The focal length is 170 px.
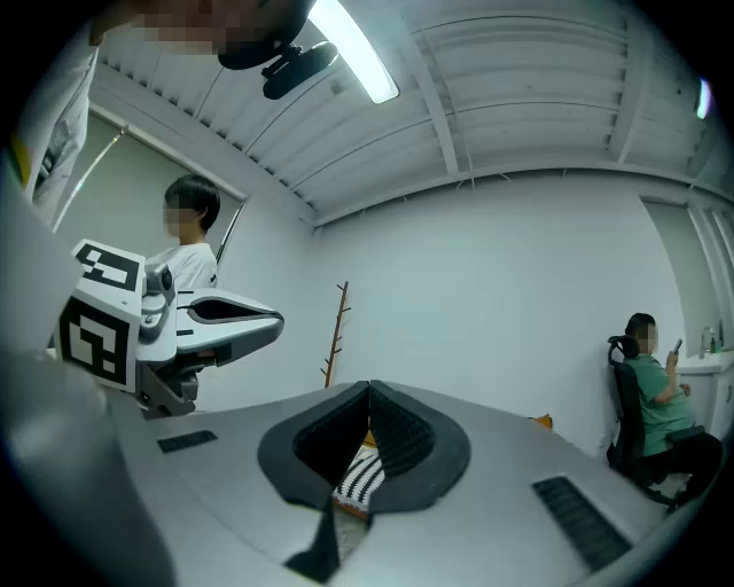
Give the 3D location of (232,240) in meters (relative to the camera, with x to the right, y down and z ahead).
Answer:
(-1.505, -0.569, 1.595)

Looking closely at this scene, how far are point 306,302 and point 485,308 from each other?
200.0 centimetres

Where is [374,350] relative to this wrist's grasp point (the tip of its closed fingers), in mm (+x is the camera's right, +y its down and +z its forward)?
(66, 478, 1404)

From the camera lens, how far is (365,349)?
156.3cm

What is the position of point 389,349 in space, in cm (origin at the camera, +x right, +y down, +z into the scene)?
(18.5, 49.8, 144.2)

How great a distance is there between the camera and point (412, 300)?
4.879 ft

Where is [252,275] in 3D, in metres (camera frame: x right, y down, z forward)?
(-1.325, -0.181, 1.782)

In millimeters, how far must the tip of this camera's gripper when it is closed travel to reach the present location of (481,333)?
1334

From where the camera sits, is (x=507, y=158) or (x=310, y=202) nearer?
(x=507, y=158)

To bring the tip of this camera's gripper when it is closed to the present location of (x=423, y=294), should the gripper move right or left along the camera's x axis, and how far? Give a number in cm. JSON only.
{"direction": "right", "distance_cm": 49.0}

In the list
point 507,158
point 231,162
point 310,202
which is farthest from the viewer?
point 310,202

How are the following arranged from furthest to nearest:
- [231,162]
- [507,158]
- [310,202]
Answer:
[310,202]
[231,162]
[507,158]

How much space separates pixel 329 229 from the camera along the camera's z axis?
8.254 feet

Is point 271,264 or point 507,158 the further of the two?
point 271,264

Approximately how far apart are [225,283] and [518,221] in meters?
2.899

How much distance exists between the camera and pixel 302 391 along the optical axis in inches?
69.59

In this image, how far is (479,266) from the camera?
1.269 metres

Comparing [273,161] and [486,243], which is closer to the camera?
[486,243]

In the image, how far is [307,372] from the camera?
182.2cm

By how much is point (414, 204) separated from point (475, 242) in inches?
33.86

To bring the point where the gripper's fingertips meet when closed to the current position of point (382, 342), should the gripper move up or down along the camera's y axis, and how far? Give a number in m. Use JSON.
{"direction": "down", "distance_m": 0.400}

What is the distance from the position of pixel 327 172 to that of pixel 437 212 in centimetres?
138.3

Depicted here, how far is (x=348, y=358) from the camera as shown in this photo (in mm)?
1621

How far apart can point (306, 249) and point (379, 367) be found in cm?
191.5

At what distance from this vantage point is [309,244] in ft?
8.141

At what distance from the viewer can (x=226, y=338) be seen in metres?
0.113

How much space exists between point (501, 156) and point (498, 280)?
1.310 m
